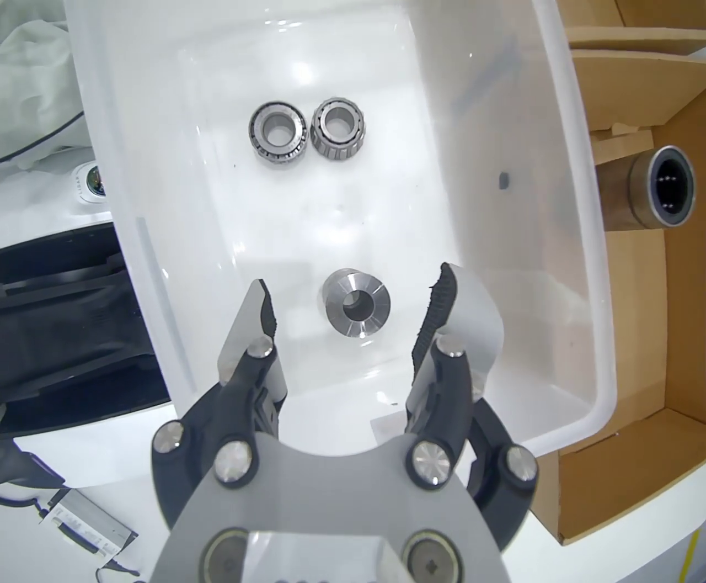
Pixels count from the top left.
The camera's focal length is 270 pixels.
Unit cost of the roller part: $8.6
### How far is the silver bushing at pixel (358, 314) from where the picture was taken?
Approx. 15.1 centimeters.

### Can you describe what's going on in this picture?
A two-fingered gripper is held over a white plastic tub with three metal parts inside. Two of the parts sit side by side, and the third lies between the gripper's open fingers. Around the tub are cardboard, a metal cylinder, pale fabric and some dark equipment.

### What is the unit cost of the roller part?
The roller part has a unit cost of $8.6.

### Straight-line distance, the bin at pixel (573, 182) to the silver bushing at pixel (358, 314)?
Approx. 12.0 centimeters.

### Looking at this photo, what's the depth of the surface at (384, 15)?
Approx. 18.0 centimeters.

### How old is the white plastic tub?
Can't tell from the photo.

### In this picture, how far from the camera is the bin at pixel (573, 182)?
Approx. 10.9 centimeters.

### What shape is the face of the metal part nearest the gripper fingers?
A round ring

